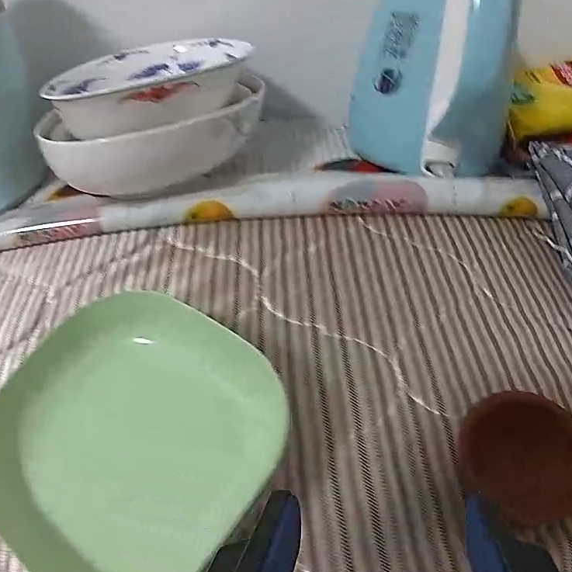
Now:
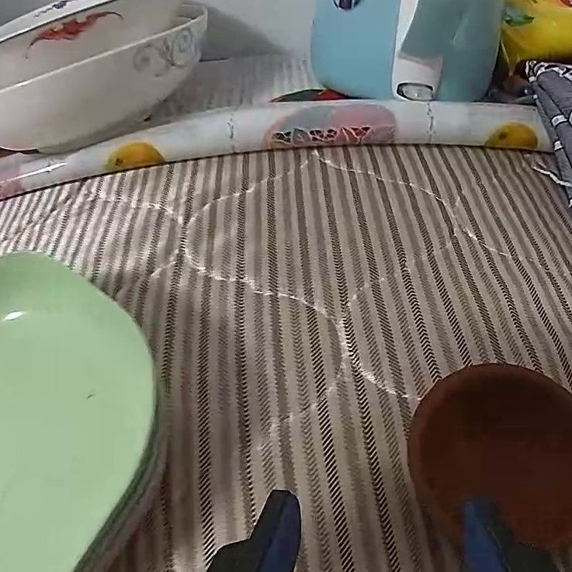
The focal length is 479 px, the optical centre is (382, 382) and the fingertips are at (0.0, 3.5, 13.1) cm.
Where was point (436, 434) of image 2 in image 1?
[473, 446]
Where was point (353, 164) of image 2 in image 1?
[391, 230]
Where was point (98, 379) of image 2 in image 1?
[217, 397]
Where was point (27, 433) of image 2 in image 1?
[151, 441]
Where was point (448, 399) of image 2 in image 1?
[480, 419]
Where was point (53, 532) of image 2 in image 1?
[182, 522]
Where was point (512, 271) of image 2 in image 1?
[520, 321]
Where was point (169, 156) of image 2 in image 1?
[238, 214]
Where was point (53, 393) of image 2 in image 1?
[174, 407]
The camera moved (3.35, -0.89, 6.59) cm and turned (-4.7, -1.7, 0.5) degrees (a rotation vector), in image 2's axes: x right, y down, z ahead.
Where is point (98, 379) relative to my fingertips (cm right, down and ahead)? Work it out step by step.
Same point in image 1: (217, 397)
Lens distortion: too large to triangulate
Depth ≈ 15.7 cm
Right of the camera ≈ -10.7 cm
Down from the camera ≈ -0.1 cm
From the fingertips = (right, down, depth) - fingertips = (-10.7, -0.1, 15.7) - (0.0, 3.5, 13.1) = (-10.7, -3.6, 2.6) cm
Would the fingertips close on that exact spot? no
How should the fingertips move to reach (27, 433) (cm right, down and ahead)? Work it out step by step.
Same point in image 1: (151, 441)
Lens distortion: too large to triangulate
Depth ≈ 15.0 cm
Right of the camera ≈ -14.0 cm
Down from the camera ≈ 2.0 cm
From the fingertips = (right, down, depth) - fingertips = (-14.0, 2.0, 15.0) - (0.0, 3.5, 13.1) = (-14.0, -1.5, 1.9) cm
Would the fingertips close on that exact spot? no
